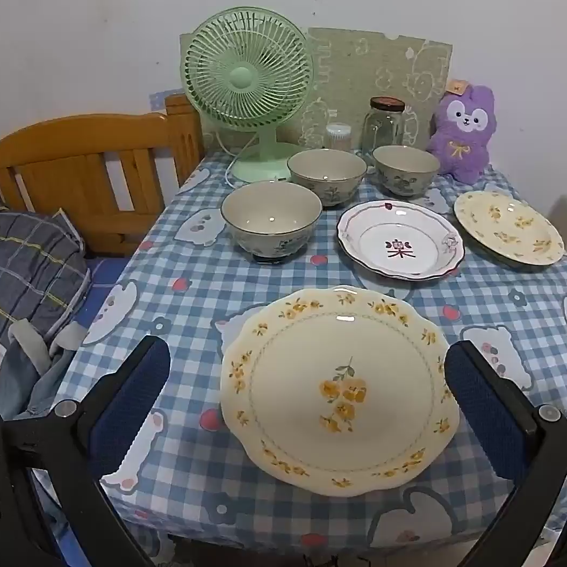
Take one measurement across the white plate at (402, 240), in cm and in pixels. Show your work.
Actual size ≈ 17.7 cm
Edge pixels: (337, 226), (464, 253)
Size in pixels = √((464 − 337)² + (253 − 226)²) = 130 px
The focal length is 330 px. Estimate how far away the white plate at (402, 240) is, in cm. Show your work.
Distance from the camera = focal length × actual size ÷ size in pixels = 330 × 17.7 ÷ 130 = 44.9 cm
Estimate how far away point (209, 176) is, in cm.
62.8
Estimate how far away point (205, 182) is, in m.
0.61
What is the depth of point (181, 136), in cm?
69.9
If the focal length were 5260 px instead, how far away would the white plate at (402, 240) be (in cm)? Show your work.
Distance from the camera = focal length × actual size ÷ size in pixels = 5260 × 17.7 ÷ 130 = 716.2 cm
